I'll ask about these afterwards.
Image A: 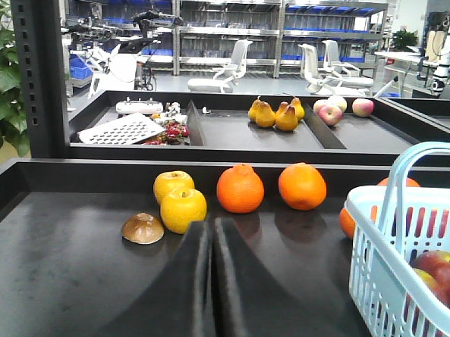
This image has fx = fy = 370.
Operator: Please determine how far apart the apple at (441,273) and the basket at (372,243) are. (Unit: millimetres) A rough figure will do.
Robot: 132 millimetres
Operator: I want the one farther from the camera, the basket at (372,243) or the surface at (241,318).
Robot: the basket at (372,243)
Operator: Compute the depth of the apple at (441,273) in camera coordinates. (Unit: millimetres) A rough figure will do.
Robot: 478 millimetres
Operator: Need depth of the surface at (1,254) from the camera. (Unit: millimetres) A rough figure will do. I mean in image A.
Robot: 568 millimetres
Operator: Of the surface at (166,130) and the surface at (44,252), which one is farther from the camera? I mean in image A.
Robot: the surface at (166,130)
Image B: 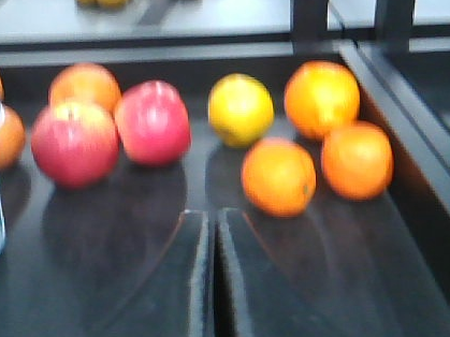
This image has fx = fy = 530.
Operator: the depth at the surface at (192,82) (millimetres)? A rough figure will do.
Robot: 791 millimetres
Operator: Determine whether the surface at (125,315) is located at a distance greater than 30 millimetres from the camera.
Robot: yes
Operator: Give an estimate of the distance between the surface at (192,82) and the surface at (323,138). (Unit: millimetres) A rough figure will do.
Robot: 236 millimetres
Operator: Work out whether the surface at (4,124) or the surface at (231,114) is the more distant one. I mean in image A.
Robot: the surface at (4,124)
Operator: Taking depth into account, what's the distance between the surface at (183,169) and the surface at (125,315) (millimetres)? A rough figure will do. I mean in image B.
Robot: 556 millimetres
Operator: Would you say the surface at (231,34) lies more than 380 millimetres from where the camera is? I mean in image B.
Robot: yes
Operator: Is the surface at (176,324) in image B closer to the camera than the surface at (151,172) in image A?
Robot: yes
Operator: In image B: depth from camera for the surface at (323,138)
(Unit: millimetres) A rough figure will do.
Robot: 652 millimetres
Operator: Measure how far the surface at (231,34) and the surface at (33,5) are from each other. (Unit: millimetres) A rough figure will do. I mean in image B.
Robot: 649 millimetres
